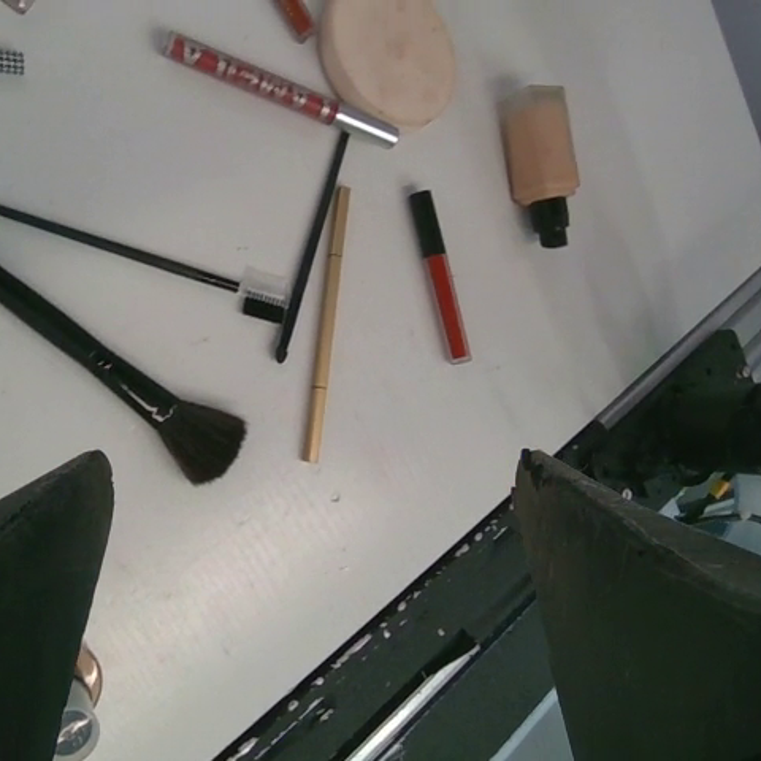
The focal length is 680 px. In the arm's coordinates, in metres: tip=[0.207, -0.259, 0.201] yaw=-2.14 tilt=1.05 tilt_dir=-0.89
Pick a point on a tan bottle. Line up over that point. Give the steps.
Tan bottle: at (536, 127)
Going straight down, the gripper lands at: (117, 452)
Gap right in the image: about 0.243 m
Gap up in the image: about 0.198 m
Image right, in the arm's axes = (cos(yaw), sin(yaw)) = (cos(-2.14), sin(-2.14)) = (-0.539, -0.842)
Image up, in the arm's axes = (-sin(yaw), cos(yaw)) = (0.842, -0.539)
Move = gap right * image right + gap up * image up = 0.243 * (-0.539, -0.842) + 0.198 * (0.842, -0.539) = (0.036, -0.311) m
New position = tip + move = (0.207, -0.259) + (0.036, -0.311) = (0.243, -0.570) m
Distance to move = sqrt(0.036^2 + (-0.311)^2) = 0.313 m
Already lined up (within 0.02 m)? 0.313 >= 0.02, so no
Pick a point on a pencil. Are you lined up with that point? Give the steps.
Pencil: at (341, 197)
Going straight down, the gripper lands at: (117, 452)
Gap right in the image: about 0.117 m
Gap up in the image: about 0.139 m
Image right, in the arm's axes = (cos(yaw), sin(yaw)) = (cos(-2.14), sin(-2.14)) = (-0.539, -0.842)
Image up, in the arm's axes = (-sin(yaw), cos(yaw)) = (0.842, -0.539)
Move = gap right * image right + gap up * image up = 0.117 * (-0.539, -0.842) + 0.139 * (0.842, -0.539) = (0.054, -0.173) m
New position = tip + move = (0.207, -0.259) + (0.054, -0.173) = (0.261, -0.432) m
Distance to move = sqrt(0.054^2 + (-0.173)^2) = 0.181 m
Lined up (within 0.02 m)? 0.181 >= 0.02, so no
